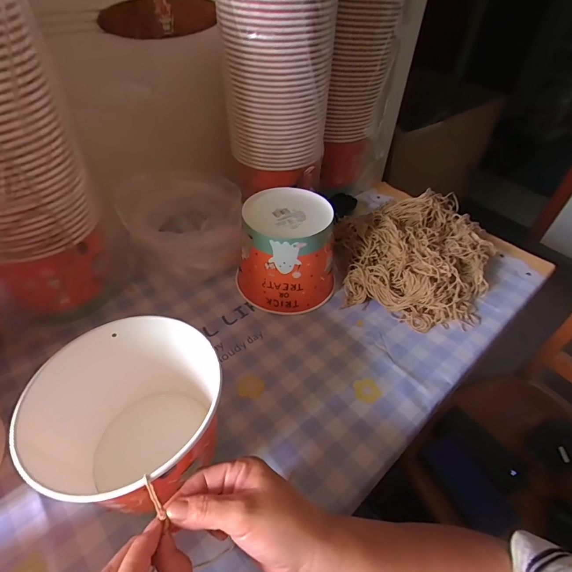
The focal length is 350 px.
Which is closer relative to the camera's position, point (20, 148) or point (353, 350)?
point (20, 148)

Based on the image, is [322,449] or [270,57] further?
[270,57]

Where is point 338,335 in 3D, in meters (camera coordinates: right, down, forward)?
(0.078, 0.073, 0.517)

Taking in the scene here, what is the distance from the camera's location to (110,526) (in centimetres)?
34.5

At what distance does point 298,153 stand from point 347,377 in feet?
1.200

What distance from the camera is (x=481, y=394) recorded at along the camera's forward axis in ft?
2.617

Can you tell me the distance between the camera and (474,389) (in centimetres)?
80.8

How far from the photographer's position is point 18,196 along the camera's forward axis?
35.8cm

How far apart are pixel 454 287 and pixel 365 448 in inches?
11.48

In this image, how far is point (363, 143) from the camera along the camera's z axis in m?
0.703

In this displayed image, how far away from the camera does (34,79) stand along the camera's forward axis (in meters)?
0.350

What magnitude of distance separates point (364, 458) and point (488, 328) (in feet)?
0.965

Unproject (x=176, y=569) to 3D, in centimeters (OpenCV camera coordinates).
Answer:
(-7.5, 19.3, 23.9)

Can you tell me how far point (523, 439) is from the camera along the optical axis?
2.394 feet

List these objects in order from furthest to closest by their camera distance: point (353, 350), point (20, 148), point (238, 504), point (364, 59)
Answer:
point (364, 59) > point (353, 350) > point (20, 148) > point (238, 504)

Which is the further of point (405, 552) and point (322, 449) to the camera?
point (322, 449)

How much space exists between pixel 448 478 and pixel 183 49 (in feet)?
3.357

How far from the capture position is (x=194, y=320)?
53.0 cm

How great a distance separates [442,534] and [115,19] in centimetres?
70.3

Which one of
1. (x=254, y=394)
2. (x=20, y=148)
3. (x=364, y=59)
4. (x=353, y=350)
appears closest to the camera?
(x=20, y=148)

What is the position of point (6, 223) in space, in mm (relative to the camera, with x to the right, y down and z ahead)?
(-302, -67, 379)

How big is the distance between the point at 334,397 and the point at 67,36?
2.829 feet

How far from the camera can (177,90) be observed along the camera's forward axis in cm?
82.4
